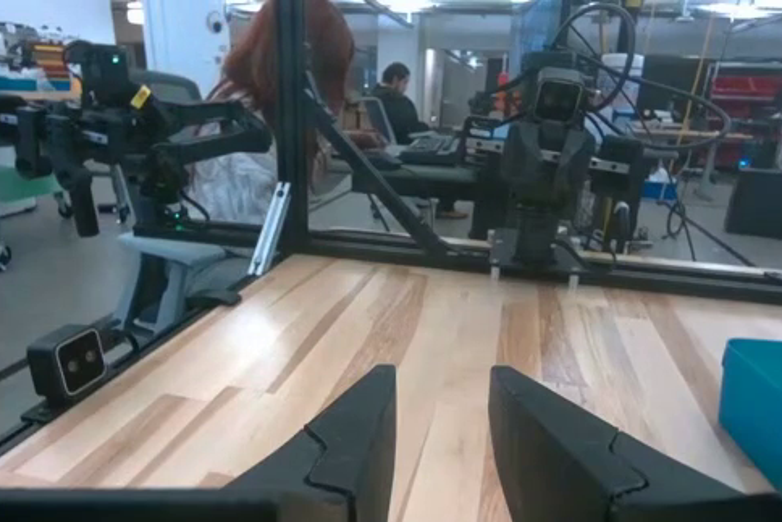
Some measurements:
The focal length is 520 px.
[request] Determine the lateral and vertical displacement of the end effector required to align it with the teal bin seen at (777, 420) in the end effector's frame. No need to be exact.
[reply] right: 25 centimetres, down: 15 centimetres
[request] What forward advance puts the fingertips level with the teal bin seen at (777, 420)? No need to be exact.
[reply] 20 centimetres
